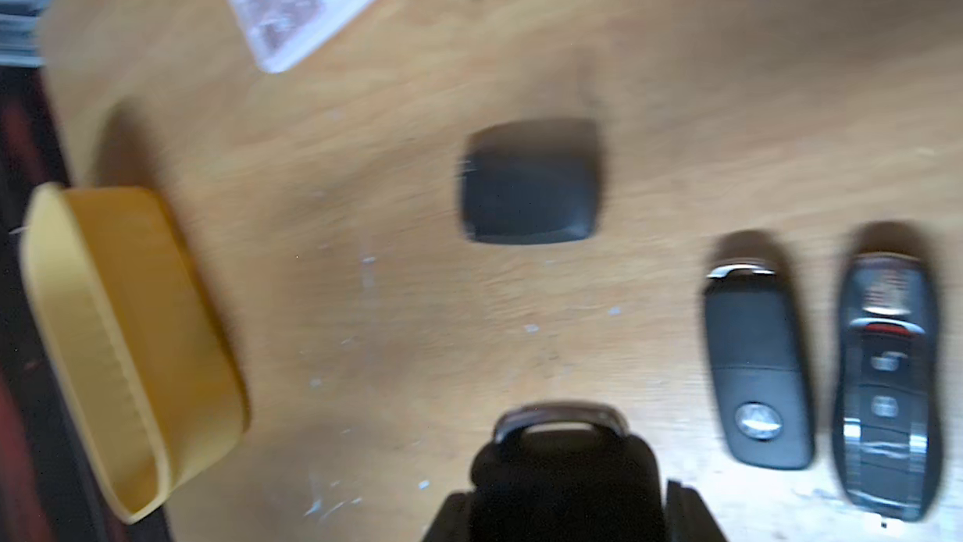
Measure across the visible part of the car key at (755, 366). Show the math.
True span ~ 3.0 cm
Edge pixels: (711, 374), (802, 358)
Apparent span = sqrt((802 - 711)**2 + (374 - 358)**2) = 92 px
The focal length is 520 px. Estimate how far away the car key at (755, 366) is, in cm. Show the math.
Depth = focal length * true span / apparent span = 520 * 3.0 / 92 = 17.0 cm
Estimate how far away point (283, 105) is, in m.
0.327
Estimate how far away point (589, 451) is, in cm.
7.9
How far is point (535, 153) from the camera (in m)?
0.213
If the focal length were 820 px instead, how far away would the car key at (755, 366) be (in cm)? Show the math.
Depth = focal length * true span / apparent span = 820 * 3.0 / 92 = 26.7 cm
